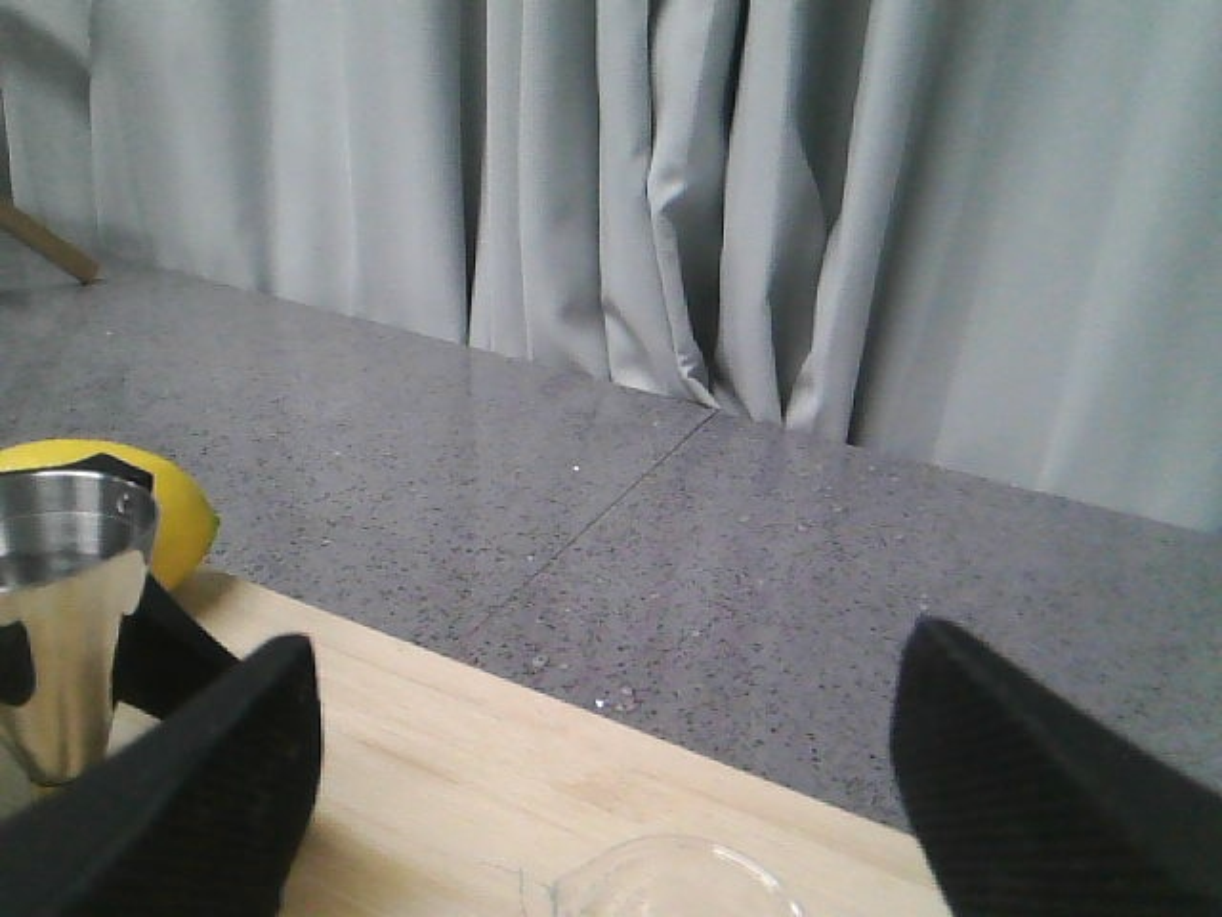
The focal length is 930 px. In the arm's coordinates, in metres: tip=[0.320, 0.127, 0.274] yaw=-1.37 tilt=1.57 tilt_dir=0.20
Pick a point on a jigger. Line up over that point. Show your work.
Jigger: at (79, 530)
Going straight down, the gripper lands: below the image
Error right in the image ≈ -0.110 m
Error up in the image ≈ 0.077 m
Image right, in the arm's axes = (cos(yaw), sin(yaw)) = (cos(-1.37), sin(-1.37)) = (0.199, -0.980)
Image up, in the arm's axes = (-sin(yaw), cos(yaw)) = (0.980, 0.199)
Move = error right × image right + error up × image up = -0.110 × (0.199, -0.980) + 0.077 × (0.980, 0.199) = (0.054, 0.123) m
Target = tip + move = (0.320, 0.127) + (0.054, 0.123) = (0.374, 0.250) m
Distance to move = √(0.054² + 0.123²) = 0.134 m
Lined up before the move (within 0.02 m)? 0.134 ≥ 0.02, so no
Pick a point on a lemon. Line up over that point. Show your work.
Lemon: at (188, 524)
Going straight down, the gripper lands: below the image
Error right in the image ≈ -0.148 m
Error up in the image ≈ 0.207 m
Image right, in the arm's axes = (cos(yaw), sin(yaw)) = (cos(-1.37), sin(-1.37)) = (0.199, -0.980)
Image up, in the arm's axes = (-sin(yaw), cos(yaw)) = (0.980, 0.199)
Move = error right × image right + error up × image up = -0.148 × (0.199, -0.980) + 0.207 × (0.980, 0.199) = (0.173, 0.186) m
Target = tip + move = (0.320, 0.127) + (0.173, 0.186) = (0.493, 0.313) m
Distance to move = √(0.173² + 0.186²) = 0.254 m
Lined up before the move (within 0.02 m)? 0.254 ≥ 0.02, so no
